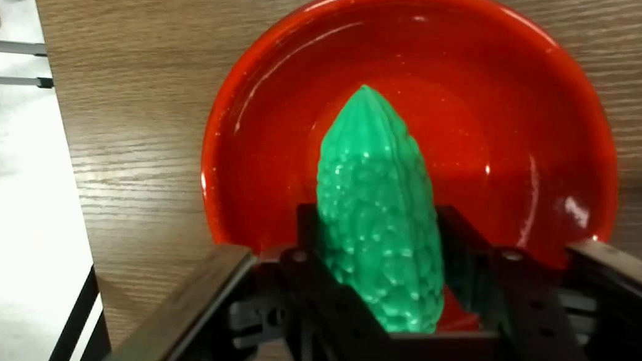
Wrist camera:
lens-to-red bowl located at <479, 105> distance (inches):
8.3
sensor-to-spot at <208, 124> distance (inches):
7.6
distance from the spot at <301, 78> to the red bowl located at <479, 105> (inches):
3.2
the spot at <175, 324> distance from lens (inches):
3.8
measured distance the spot at <175, 324> to the spot at <208, 124> (inches):
4.5
